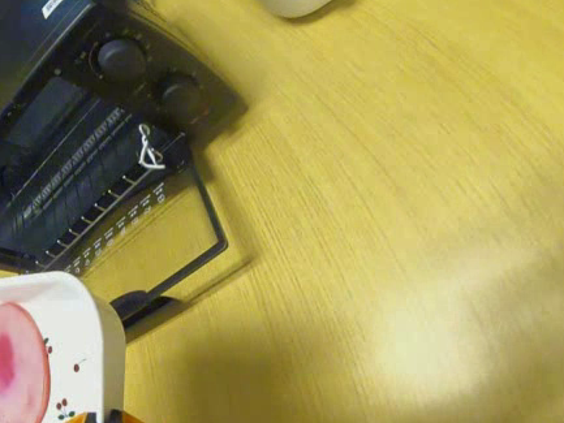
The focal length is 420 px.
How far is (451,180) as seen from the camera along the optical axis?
282mm

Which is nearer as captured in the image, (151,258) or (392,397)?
(392,397)

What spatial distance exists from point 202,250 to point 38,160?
0.25 metres

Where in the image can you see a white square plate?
[91, 361]

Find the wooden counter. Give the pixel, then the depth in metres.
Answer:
(444, 201), 0.280 metres

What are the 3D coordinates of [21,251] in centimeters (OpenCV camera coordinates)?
(-29.2, 5.1, 40.7)

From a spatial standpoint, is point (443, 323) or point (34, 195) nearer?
point (443, 323)

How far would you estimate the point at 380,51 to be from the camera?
0.35 meters

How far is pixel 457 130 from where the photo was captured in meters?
0.29

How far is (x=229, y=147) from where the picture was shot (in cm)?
39.9

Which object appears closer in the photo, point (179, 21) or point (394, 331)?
point (394, 331)

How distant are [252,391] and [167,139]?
24.7 cm

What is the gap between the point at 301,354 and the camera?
0.925 feet

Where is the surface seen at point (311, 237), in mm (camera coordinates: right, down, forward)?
(23, 22, 320)

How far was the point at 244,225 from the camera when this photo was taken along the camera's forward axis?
354 mm

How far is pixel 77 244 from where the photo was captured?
0.40m

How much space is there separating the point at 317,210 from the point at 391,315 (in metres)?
0.11

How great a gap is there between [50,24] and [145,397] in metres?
0.38

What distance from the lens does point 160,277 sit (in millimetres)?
373
